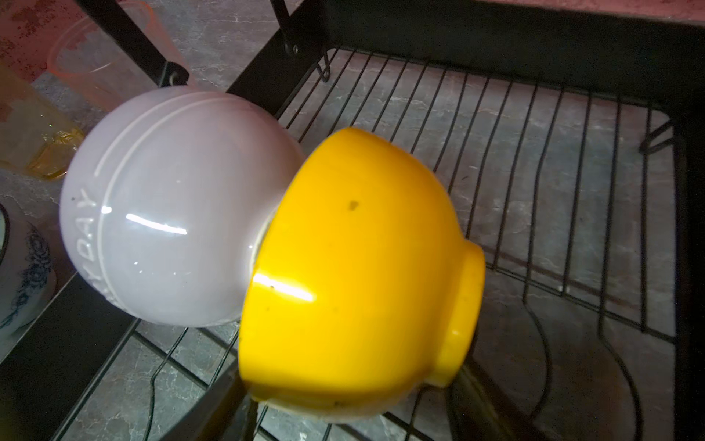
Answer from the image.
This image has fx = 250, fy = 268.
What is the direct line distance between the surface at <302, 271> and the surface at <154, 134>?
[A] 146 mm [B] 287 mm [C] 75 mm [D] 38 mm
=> C
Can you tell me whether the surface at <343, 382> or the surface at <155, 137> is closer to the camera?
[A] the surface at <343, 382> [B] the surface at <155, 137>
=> A
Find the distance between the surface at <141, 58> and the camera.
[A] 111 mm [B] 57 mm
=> A
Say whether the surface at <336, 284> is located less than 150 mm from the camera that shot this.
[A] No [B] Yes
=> B
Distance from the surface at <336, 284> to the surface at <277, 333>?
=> 18 mm
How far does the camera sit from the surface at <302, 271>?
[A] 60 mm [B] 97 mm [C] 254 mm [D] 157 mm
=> A
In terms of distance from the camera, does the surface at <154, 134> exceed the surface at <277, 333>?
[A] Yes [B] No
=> A
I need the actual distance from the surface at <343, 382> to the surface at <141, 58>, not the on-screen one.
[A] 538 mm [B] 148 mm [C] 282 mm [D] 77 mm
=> B
